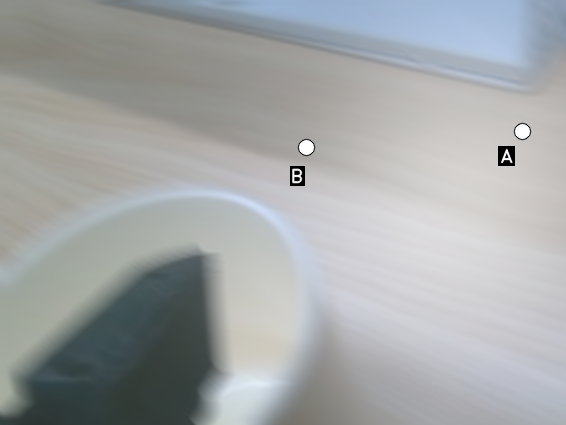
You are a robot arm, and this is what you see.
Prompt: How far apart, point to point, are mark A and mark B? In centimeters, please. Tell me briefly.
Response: Roughly 10.7 centimetres.

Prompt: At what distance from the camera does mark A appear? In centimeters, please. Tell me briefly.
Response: It's about 26.7 centimetres away.

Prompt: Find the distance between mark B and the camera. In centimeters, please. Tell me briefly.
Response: Close to 29.6 centimetres.

